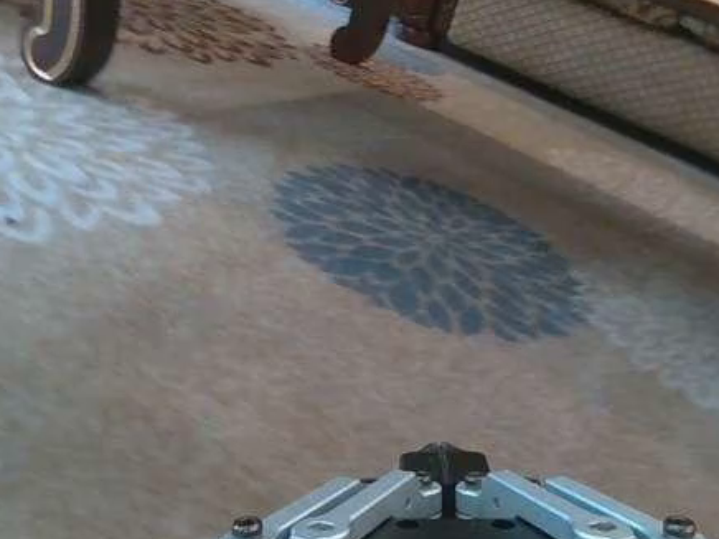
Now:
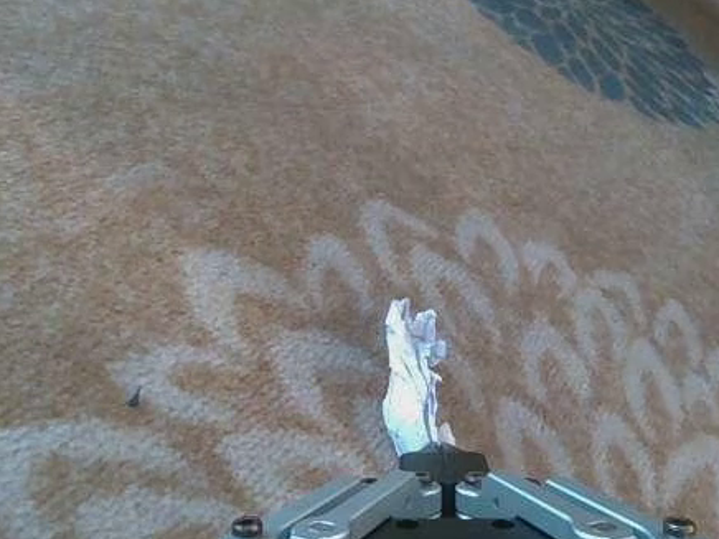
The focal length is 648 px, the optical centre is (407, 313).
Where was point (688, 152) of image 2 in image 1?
[553, 368]
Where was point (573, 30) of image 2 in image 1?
[431, 269]
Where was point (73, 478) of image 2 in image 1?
out of view
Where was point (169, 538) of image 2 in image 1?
out of view
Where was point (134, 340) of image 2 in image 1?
out of view
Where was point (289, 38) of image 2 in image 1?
[128, 376]
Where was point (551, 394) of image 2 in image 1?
out of view
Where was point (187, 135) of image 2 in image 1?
[1, 527]
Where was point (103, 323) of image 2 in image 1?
out of view
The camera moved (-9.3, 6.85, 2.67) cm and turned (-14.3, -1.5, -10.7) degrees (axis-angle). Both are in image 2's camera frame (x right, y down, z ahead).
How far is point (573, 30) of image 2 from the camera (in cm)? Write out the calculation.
Match in image 1: (431, 269)
Lens distortion: small
With the camera's turn undone = (431, 269) rotated by (14.3, 1.5, 10.7) degrees = (473, 108)
Shift in x = 473 - 573 = -100 px
Pixels from centre = 473 - 407 = 66 px
Depth = (focal length × move right - pixels from centre × move ahead) / shift = (648 × (-9.3) - 66 × 2.67) / (-100) = (-6026.4 - 176.22) / (-100) = -6202.62 / (-100) = 62.0 cm
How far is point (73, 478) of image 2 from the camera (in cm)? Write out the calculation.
Match in image 1: out of view, so can't triangulate
Estimated depth ≈ 18.7 cm
